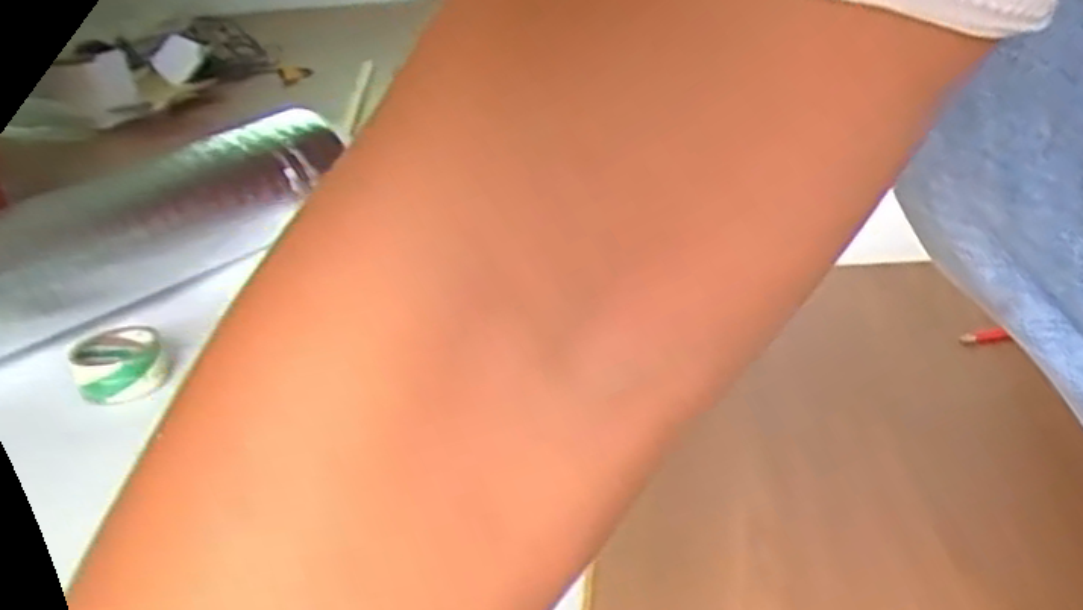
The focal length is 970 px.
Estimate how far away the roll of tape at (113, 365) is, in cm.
96.4
